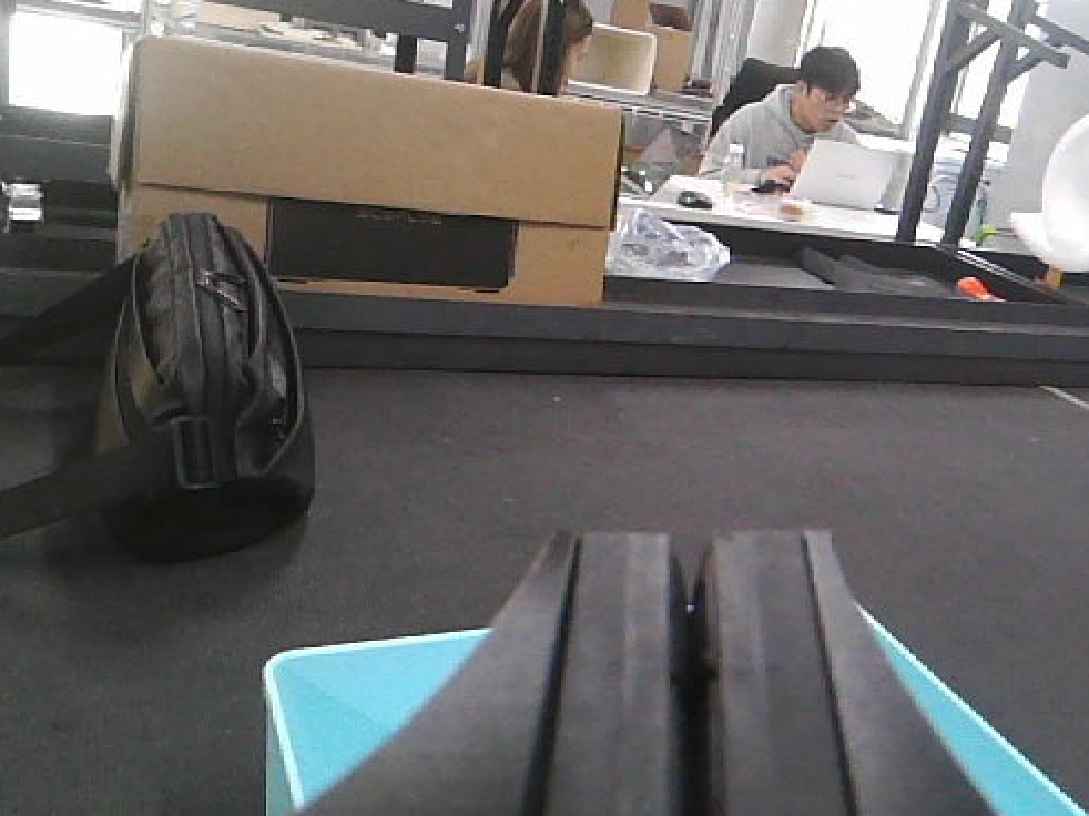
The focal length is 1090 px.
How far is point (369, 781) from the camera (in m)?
0.077
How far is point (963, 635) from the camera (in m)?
0.773
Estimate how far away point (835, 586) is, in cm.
10.1
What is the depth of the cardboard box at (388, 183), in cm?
104.0
